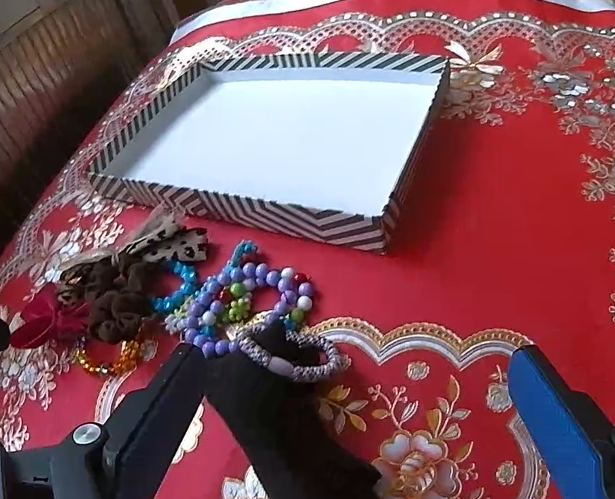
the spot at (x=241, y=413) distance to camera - 18.0 centimeters.
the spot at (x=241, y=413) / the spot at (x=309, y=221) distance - 13.3 centimeters.
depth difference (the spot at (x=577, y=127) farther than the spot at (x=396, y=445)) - 10.9 centimeters.
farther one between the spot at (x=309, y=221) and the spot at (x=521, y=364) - The spot at (x=309, y=221).
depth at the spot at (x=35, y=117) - 54.7 centimeters.
